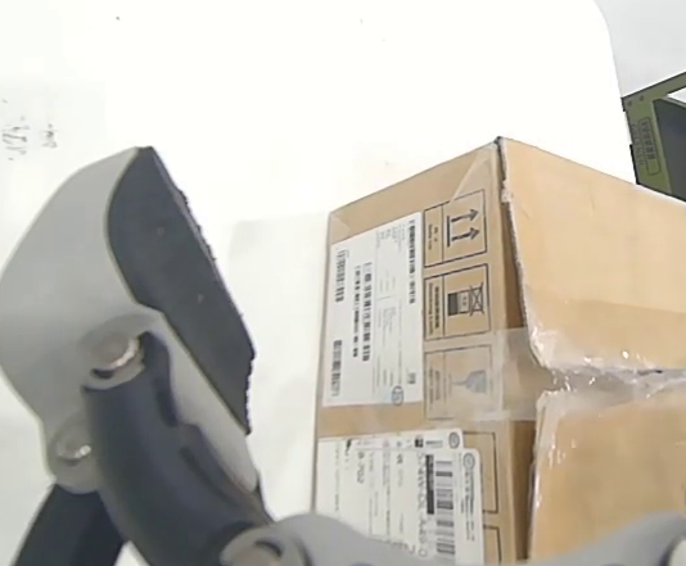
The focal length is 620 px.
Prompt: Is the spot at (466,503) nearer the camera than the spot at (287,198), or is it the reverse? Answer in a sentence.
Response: When the spot at (466,503) and the spot at (287,198) are compared by distance to the camera, the closer is the spot at (466,503).

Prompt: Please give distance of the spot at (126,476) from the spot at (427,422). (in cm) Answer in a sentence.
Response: The distance from the spot at (126,476) to the spot at (427,422) is 25.3cm.

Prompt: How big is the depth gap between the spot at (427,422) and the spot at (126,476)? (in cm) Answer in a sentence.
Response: The distance from the camera to the spot at (427,422) exceeds that to the spot at (126,476) by 23.9cm.

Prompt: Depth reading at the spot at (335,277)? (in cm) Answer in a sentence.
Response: The depth of the spot at (335,277) is 40.9cm.

